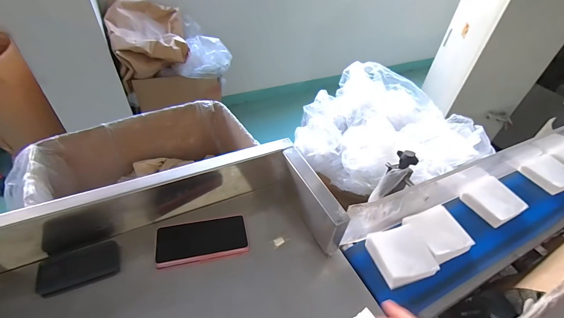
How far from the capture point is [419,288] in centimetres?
49.4

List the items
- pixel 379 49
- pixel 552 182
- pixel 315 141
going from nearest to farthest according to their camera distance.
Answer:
pixel 552 182 → pixel 315 141 → pixel 379 49

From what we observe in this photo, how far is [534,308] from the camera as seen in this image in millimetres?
402

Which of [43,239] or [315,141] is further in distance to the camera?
[315,141]

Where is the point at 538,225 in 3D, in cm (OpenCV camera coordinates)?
(57.0, 14.7, 61.5)

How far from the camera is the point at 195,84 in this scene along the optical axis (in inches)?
63.59

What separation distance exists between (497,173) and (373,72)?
0.695m

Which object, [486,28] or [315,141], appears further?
[486,28]

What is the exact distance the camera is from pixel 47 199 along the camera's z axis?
0.740 m

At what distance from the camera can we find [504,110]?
146.2 cm

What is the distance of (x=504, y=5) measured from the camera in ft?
4.008

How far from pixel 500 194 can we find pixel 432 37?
78.21 inches

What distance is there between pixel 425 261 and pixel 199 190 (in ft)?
1.450

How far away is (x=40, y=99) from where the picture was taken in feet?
4.782

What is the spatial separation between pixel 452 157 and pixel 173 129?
3.253 feet

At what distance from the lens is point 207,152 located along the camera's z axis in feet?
3.820

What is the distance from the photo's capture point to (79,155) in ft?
2.840

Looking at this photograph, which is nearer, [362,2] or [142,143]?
[142,143]

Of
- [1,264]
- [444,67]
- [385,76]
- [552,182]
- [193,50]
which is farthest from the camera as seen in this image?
[444,67]

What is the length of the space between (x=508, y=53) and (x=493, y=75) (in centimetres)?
11.9

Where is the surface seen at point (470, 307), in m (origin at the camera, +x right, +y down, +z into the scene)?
(0.653, 0.515, 0.962)

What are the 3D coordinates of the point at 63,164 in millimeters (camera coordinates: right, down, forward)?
(-660, 16, 839)

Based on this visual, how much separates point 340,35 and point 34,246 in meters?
2.331
